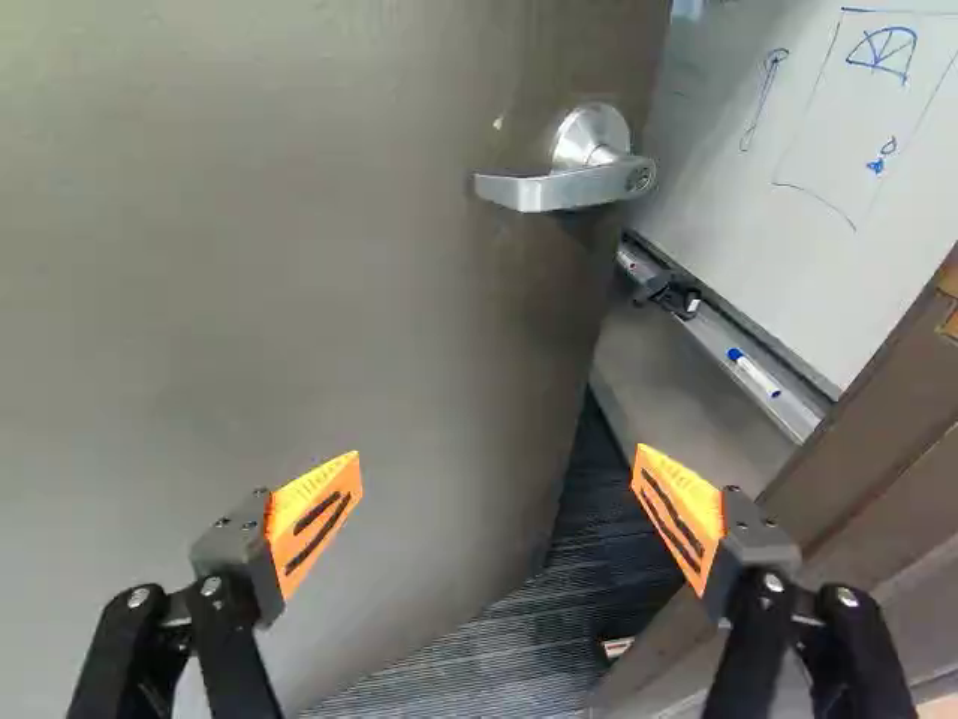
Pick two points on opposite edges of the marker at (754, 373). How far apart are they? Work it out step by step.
Real span ≈ 11.5 cm
Opposite edges: (729, 349), (777, 394)
Span in pixels = √((777 - 729)² + (394 - 349)²) = 66 px
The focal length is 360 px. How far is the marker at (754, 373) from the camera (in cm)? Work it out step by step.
Distance = focal length × real span / span in pixels = 360 × 11.5 / 66 = 62.7 cm
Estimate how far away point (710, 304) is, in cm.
76.9
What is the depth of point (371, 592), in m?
0.592
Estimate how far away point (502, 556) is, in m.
0.769
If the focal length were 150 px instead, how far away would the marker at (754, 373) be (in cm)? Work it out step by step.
Distance = focal length × real span / span in pixels = 150 × 11.5 / 66 = 26.1 cm
